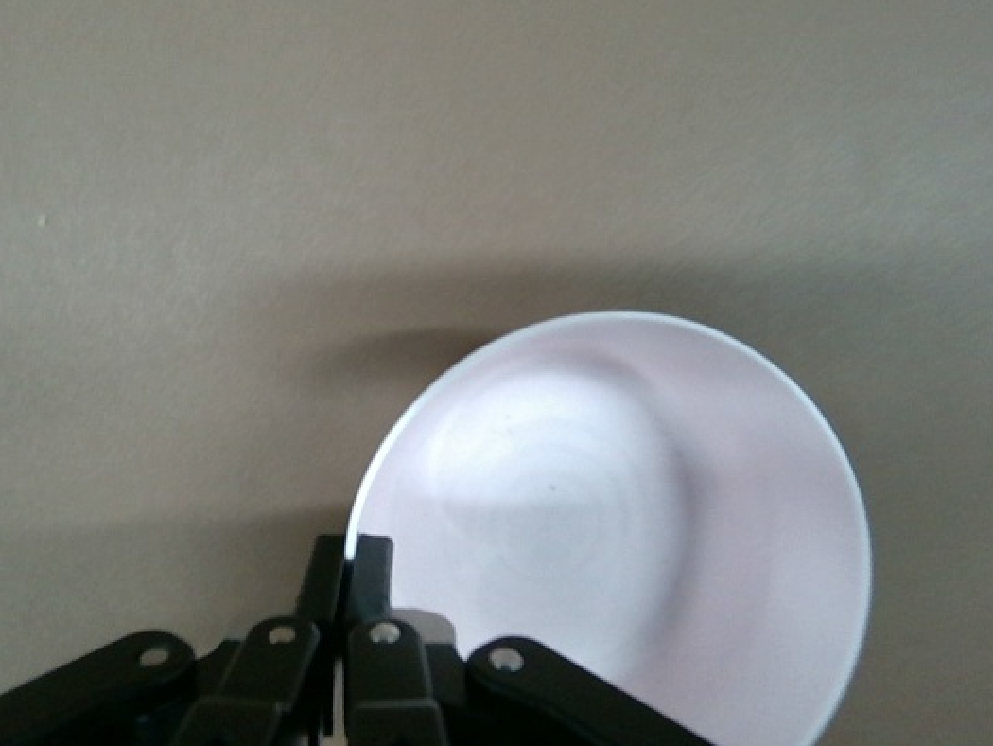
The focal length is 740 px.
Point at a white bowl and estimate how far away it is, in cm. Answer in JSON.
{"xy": [611, 489], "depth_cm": 18.8}
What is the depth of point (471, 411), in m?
0.18
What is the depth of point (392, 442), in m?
0.15
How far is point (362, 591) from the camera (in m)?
0.14
